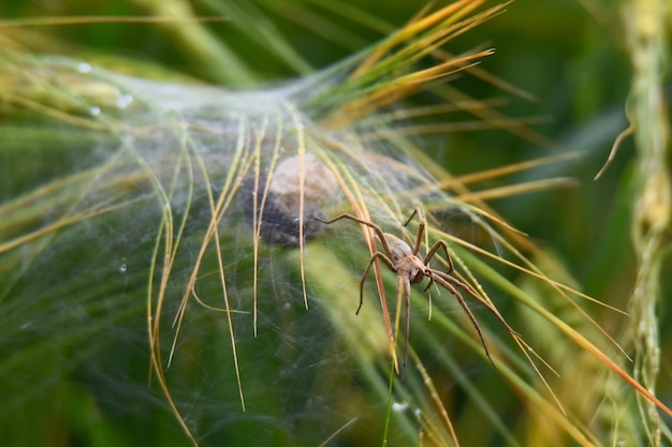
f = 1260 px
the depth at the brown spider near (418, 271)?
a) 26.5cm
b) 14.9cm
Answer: a) 26.5cm
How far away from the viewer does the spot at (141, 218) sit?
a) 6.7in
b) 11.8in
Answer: b) 11.8in
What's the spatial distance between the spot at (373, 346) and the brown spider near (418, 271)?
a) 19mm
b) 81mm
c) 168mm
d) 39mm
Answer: a) 19mm
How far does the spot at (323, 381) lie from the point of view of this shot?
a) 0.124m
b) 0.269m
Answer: b) 0.269m
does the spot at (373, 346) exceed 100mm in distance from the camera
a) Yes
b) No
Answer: a) Yes
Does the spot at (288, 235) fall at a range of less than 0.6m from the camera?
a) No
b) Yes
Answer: b) Yes
